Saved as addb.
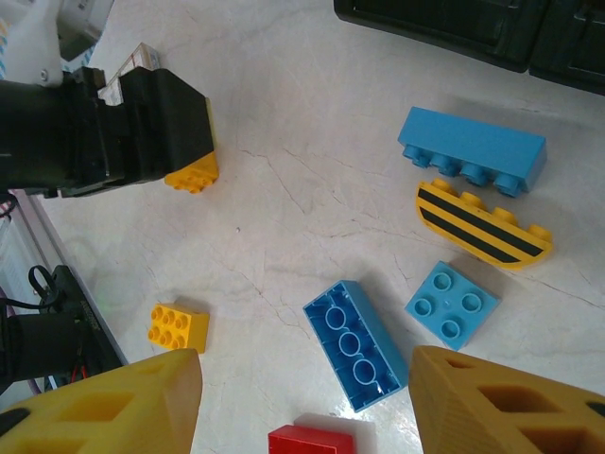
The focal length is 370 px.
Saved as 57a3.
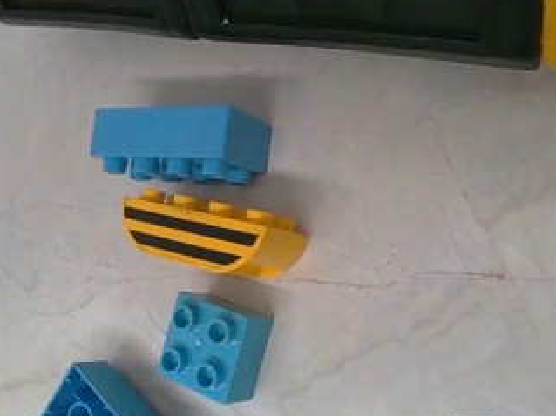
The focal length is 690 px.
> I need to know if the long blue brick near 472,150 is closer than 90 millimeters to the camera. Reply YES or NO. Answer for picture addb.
NO
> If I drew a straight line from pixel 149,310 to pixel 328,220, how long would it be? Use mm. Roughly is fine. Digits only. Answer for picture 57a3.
87
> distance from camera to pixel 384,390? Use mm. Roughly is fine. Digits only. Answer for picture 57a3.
229
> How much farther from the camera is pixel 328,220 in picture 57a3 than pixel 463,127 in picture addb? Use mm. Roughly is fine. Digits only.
72
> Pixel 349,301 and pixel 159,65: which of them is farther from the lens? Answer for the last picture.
pixel 159,65
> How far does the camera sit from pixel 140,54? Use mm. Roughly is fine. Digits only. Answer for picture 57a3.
303
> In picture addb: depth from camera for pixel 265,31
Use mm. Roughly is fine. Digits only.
306
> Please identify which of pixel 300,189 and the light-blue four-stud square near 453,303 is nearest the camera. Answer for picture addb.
light-blue four-stud square near 453,303
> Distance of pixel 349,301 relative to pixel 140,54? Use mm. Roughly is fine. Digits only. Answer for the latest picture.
147
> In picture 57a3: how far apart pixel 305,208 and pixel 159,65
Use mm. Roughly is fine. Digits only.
98
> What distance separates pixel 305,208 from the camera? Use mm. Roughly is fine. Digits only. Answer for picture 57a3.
253
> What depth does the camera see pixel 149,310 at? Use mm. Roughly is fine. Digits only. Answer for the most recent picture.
280
